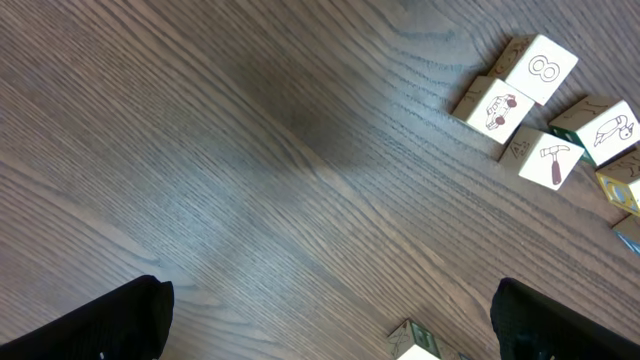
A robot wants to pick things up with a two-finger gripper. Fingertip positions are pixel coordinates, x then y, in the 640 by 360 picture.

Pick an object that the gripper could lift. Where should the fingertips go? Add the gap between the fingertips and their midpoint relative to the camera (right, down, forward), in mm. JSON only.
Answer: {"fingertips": [[472, 61], [532, 110]], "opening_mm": 55, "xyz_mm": [121, -62, 214]}

